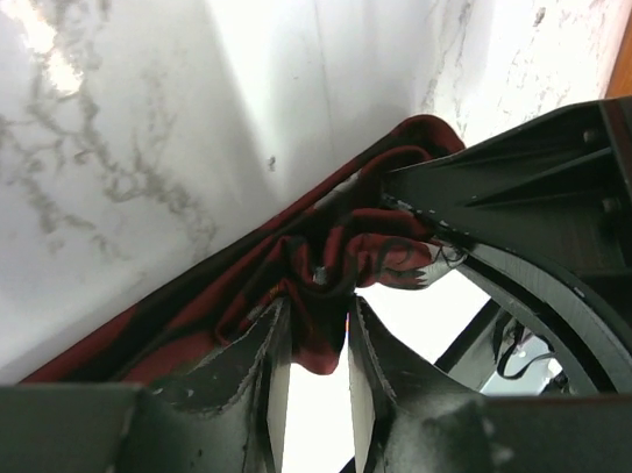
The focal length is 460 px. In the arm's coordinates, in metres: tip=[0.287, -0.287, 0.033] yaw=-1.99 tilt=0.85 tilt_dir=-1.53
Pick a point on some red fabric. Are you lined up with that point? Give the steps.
Red fabric: at (333, 244)
Spot straight below the gripper: (318, 306)
Gap right in the image ≈ 0.013 m
Gap up in the image ≈ 0.016 m
Image right, in the arm's axes = (cos(yaw), sin(yaw)) = (cos(-1.99), sin(-1.99)) = (-0.407, -0.913)
Image up, in the arm's axes = (-sin(yaw), cos(yaw)) = (0.913, -0.407)
Move = gap right · image right + gap up · image up = 0.013 · (-0.407, -0.913) + 0.016 · (0.913, -0.407) = (0.009, -0.018) m
New position = tip + move = (0.287, -0.287) + (0.009, -0.018) = (0.296, -0.305) m
Length of the move = √(0.009² + (-0.018)²) = 0.02012 m
Lined up (within 0.02 m)? 0.02012 ≥ 0.02, so no
